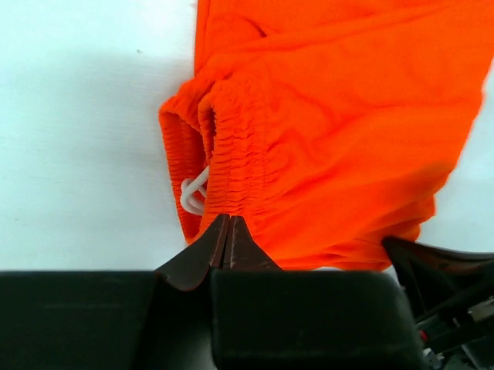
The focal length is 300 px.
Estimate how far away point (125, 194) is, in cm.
28.4
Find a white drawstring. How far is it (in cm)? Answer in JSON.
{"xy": [188, 190], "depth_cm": 24.4}
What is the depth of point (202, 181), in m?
0.239
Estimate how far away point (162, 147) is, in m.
0.266
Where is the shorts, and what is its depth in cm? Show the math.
Location: (332, 116)
Edge pixels: (163, 135), (468, 135)
Size in pixels = 468 − 163 = 305 px
Physical size ≈ 28.0 cm
Depth = focal length × physical size / size in pixels = 300 × 28.0 / 305 = 27.5 cm
